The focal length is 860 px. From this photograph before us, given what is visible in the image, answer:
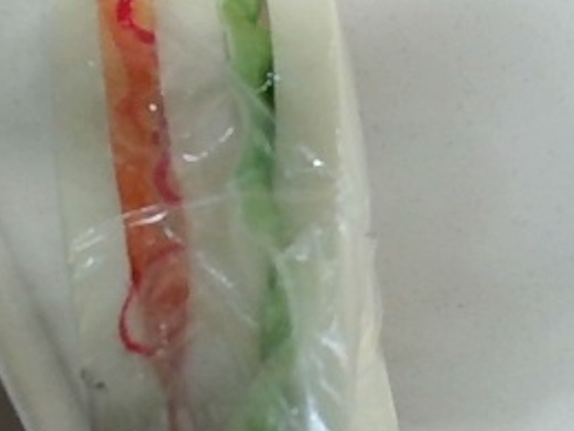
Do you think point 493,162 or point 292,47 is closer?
point 292,47

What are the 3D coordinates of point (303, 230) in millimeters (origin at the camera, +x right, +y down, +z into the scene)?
(3, 2, 136)

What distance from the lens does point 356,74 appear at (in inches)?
7.79

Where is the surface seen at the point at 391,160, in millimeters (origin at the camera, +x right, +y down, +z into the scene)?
(25, -14, 206)

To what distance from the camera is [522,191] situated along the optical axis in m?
0.208

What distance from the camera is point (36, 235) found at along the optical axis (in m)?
0.218

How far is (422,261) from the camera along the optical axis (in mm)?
217

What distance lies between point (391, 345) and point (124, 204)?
0.110m

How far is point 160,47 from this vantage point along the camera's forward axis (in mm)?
145

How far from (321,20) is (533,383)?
5.07 inches

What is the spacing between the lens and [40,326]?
0.228 metres

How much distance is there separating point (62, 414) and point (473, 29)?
147 mm

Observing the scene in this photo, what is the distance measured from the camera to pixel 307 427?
0.125 metres

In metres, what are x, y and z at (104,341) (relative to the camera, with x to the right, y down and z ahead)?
(-0.027, 0.019, 0.132)

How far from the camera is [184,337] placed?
12.9 centimetres

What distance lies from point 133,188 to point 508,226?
0.358 feet

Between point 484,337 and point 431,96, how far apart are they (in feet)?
0.221

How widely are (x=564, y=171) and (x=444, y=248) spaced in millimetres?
35

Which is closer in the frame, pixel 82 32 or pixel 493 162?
pixel 82 32

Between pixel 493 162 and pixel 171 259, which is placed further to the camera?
pixel 493 162

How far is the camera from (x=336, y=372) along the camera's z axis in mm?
132
